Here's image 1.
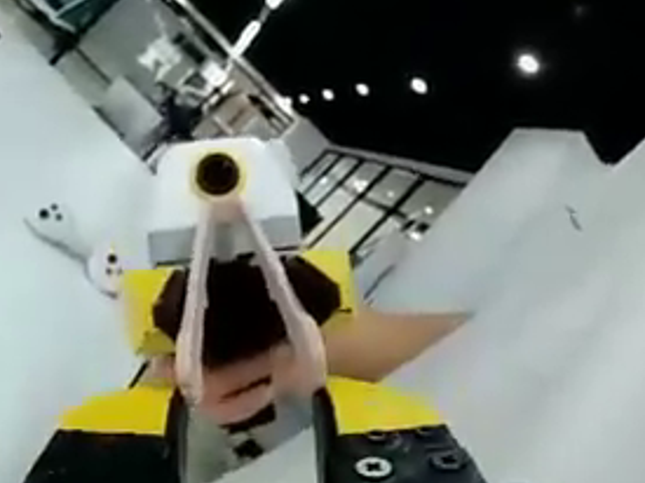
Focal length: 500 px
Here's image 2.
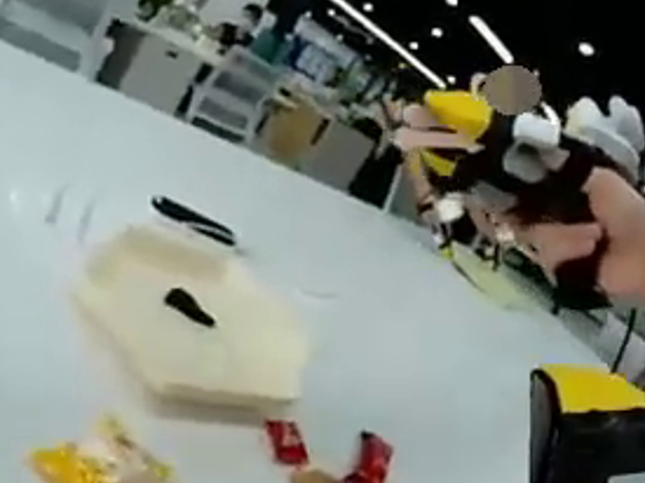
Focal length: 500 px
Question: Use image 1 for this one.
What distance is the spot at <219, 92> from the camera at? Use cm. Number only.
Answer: 536

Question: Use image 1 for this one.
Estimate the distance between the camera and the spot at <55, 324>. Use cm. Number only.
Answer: 47

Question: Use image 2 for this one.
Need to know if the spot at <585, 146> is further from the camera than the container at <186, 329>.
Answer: Nope

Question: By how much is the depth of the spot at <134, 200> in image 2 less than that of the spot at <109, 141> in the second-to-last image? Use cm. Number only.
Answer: 92

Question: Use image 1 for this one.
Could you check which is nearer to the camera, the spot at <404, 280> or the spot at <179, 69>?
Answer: spot at <404, 280>

